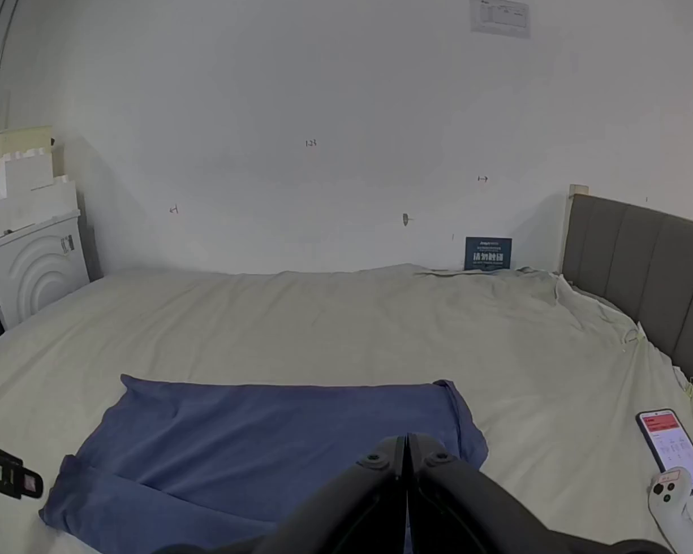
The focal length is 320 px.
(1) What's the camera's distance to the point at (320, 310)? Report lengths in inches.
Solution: About 32.1 inches from the camera.
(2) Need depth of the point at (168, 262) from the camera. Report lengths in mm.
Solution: About 1362 millimetres.
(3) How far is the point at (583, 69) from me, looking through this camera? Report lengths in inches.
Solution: Maybe 31.5 inches.
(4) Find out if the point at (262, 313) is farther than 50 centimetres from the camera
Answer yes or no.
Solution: Yes.
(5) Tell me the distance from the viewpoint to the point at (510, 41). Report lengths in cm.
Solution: 83.9 centimetres.
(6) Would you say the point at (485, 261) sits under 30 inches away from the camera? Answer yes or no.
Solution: No.
